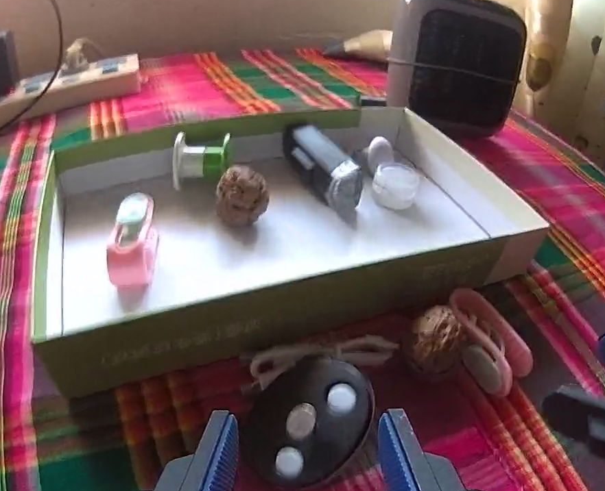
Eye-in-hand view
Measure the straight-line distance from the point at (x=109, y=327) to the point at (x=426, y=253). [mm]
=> roughly 121 mm
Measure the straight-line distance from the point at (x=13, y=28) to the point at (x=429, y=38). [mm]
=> roughly 525 mm
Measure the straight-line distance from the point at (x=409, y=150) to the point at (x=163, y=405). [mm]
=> roughly 242 mm
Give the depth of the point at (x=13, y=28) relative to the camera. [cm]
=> roughly 42.6 cm
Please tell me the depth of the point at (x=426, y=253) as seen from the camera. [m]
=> roughly 0.165 m
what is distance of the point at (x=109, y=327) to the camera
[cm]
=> roughly 12.3 cm
